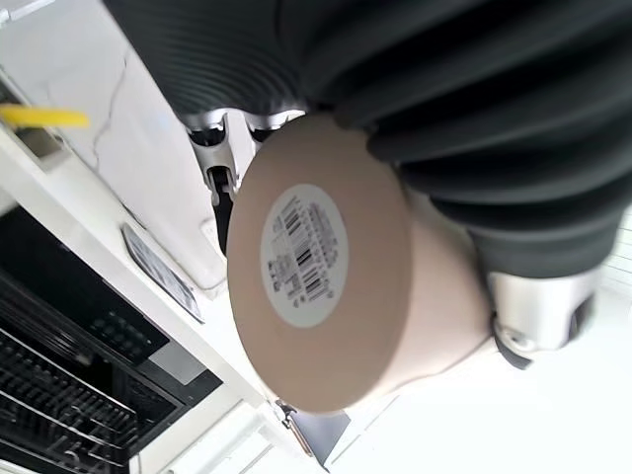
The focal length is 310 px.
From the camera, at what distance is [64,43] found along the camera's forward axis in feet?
2.60

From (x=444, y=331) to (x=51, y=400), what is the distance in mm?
810

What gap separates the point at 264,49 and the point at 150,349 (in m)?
0.73

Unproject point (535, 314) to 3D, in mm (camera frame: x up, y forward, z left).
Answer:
(-14, 72, -49)

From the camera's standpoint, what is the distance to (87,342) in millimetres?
589

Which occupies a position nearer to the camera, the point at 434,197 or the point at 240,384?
the point at 434,197

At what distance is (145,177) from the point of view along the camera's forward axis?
1.00 m

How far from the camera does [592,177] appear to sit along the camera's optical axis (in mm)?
46

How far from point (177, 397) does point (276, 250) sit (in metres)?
0.81

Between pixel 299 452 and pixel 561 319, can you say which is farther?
pixel 299 452

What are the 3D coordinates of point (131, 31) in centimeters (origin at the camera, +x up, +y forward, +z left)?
(4.7, 6.5, 4.0)

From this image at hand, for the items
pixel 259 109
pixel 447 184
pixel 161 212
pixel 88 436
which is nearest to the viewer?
pixel 447 184

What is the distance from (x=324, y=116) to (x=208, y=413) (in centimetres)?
90.2

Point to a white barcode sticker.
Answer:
[304,255]

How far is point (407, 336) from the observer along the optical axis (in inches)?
2.52

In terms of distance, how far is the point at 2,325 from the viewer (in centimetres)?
51.3

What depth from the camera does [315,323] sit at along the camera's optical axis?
0.08 meters

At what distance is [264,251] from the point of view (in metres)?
0.10
